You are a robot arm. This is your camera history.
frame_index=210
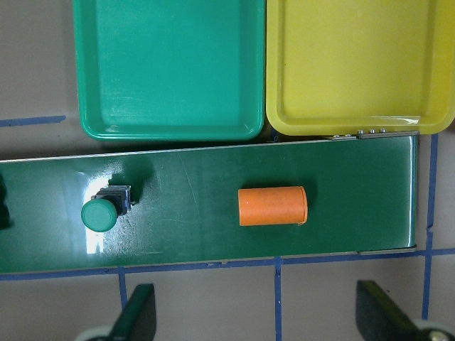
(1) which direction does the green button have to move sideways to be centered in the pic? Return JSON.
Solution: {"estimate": "right"}
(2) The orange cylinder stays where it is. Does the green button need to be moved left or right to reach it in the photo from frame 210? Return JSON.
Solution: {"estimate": "right"}
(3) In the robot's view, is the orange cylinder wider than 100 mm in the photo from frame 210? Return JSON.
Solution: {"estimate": false}
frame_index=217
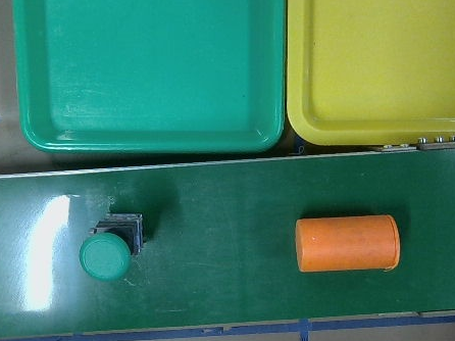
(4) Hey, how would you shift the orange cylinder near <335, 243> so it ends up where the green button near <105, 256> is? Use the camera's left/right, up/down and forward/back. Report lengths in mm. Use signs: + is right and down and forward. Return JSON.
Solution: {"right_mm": -182, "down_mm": 5, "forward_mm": -44}
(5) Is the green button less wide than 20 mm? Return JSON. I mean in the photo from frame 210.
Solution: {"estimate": false}
